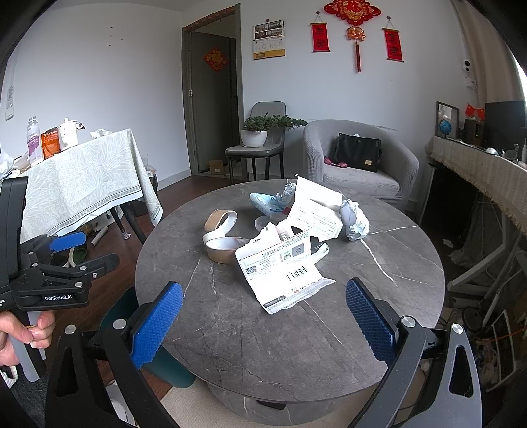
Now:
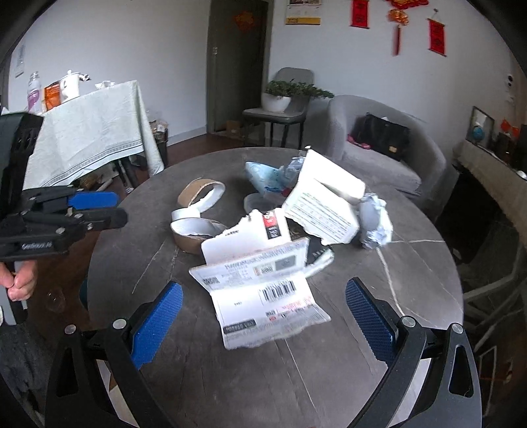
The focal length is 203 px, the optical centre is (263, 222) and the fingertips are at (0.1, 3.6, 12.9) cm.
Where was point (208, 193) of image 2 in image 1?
[225, 221]
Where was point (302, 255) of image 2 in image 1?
[308, 244]
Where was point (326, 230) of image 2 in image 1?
[320, 230]
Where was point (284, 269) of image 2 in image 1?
[297, 256]
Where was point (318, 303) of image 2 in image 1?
[325, 277]
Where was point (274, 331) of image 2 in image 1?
[300, 296]
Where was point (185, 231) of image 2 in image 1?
[219, 247]
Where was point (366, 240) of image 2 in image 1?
[350, 234]
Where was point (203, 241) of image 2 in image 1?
[236, 249]
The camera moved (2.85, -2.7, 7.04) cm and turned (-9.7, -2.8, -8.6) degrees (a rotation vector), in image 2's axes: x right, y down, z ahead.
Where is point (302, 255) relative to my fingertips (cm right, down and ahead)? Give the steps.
Same point in image 1: (308, 244)
Lens distortion: small
Corrected for the turn = (308, 244) rotated by (9.7, 2.8, 8.6) degrees = (317, 217)
Disparity in y = 217 - 255 = -38 px
Pixels from centre = 217 - 222 = -5 px
Depth = (focal length * move down - pixels from centre * move ahead) / disparity = (203 * (-2.7) - (-5) * 7.04) / (-38) = (-548.1 - (-35.2)) / (-38) = -512.9 / (-38) = 13.5 cm
Right of the camera = (x - centre x) * depth / focal length = (302 - 263) * 13.5 / 203 = 2.6 cm
Down from the camera = (y - centre y) * depth / focal length = (255 - 222) * 13.5 / 203 = 2.2 cm
From the fingertips = (right, down, depth) - fingertips = (2.6, 2.2, 13.5) - (0.1, 3.6, 12.9) = (2.5, -1.4, 0.6) cm
Is that point where the fingertips would close? maybe
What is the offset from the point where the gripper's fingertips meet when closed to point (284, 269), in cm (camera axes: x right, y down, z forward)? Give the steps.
Same point in image 1: (297, 256)
Lens distortion: small
Corrected for the turn = (297, 256) rotated by (9.7, 2.8, 8.6) degrees = (304, 227)
Disparity in y = 227 - 269 = -42 px
Pixels from centre = 227 - 222 = 5 px
Depth = (focal length * move down - pixels from centre * move ahead) / disparity = (203 * (-2.7) - 5 * 7.04) / (-42) = (-548.1 - 35.2) / (-42) = -583.3 / (-42) = 13.9 cm
Right of the camera = (x - centre x) * depth / focal length = (284 - 263) * 13.9 / 203 = 1.4 cm
Down from the camera = (y - centre y) * depth / focal length = (269 - 222) * 13.9 / 203 = 3.2 cm
From the fingertips = (right, down, depth) - fingertips = (1.4, 3.2, 13.9) - (0.1, 3.6, 12.9) = (1.3, -0.4, 1.0) cm
Is that point where the fingertips would close? maybe
